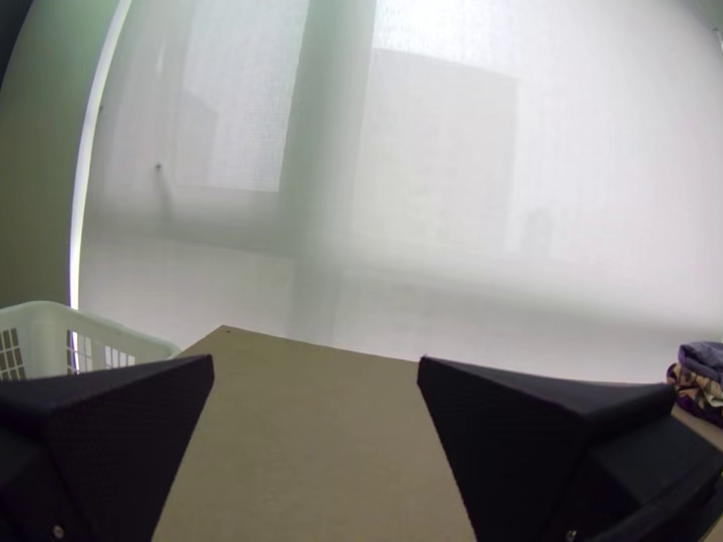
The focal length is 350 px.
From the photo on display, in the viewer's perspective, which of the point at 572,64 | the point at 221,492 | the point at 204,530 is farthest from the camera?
the point at 572,64

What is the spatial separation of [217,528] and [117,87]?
2.676 feet

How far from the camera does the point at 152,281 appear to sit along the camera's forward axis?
1.966 ft

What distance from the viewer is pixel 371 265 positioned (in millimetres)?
596

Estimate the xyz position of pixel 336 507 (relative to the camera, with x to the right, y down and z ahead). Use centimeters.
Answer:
(-1.3, 18.3, 22.4)

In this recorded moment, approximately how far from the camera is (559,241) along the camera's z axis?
58.8 centimetres

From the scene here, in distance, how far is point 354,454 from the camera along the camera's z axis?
0.298m

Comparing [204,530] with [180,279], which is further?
[180,279]

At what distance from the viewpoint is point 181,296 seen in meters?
0.603

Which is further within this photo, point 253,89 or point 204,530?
point 253,89

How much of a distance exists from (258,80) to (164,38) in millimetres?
271

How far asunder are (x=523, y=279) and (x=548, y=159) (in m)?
0.234

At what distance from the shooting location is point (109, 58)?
0.529 meters

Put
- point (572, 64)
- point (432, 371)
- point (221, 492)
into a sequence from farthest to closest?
point (572, 64) → point (221, 492) → point (432, 371)

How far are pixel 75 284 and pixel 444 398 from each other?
0.849 metres

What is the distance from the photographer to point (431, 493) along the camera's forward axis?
25.3 centimetres

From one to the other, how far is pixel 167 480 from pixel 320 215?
1.766ft

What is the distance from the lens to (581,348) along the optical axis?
0.613 m

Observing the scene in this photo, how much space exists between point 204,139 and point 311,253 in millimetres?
298

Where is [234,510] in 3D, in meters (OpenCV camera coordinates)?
(-0.087, 0.176, 0.196)

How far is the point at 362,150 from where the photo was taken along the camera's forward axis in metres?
0.568

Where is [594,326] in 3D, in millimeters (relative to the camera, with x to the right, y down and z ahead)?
(502, 112, 609)

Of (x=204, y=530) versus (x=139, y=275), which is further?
(x=139, y=275)
